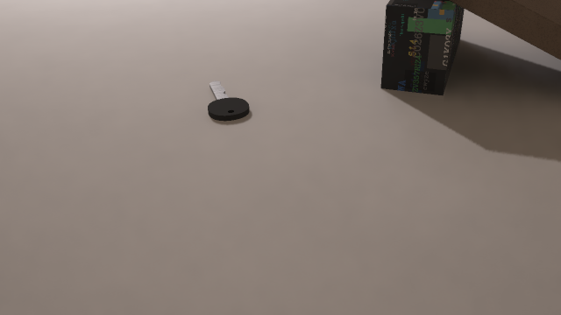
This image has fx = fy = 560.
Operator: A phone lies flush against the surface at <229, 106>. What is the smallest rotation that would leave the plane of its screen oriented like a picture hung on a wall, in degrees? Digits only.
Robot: 89
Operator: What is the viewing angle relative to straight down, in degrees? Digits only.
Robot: 59
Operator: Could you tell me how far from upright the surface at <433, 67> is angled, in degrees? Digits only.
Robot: 0
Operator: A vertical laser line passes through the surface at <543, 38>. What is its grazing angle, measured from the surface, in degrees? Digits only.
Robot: 0
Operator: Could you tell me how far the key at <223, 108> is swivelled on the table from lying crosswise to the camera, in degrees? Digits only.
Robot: 82
